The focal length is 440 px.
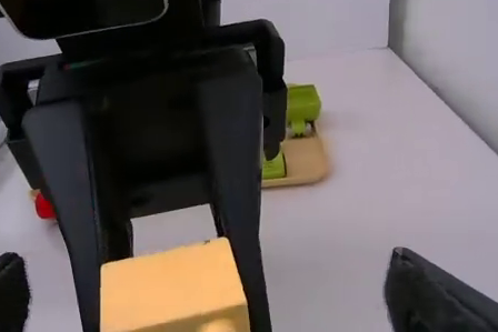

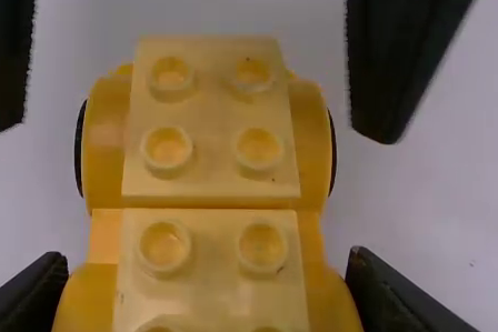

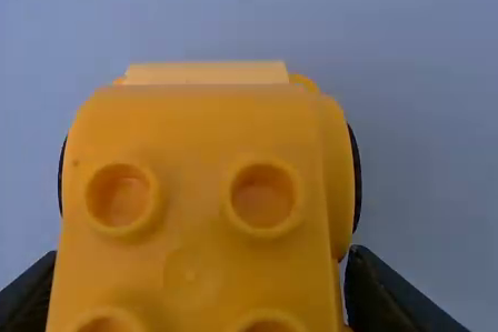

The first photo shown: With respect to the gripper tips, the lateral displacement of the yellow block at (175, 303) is 0.006 m left.
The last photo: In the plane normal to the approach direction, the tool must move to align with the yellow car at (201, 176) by 0.001 m left and 0.036 m up.
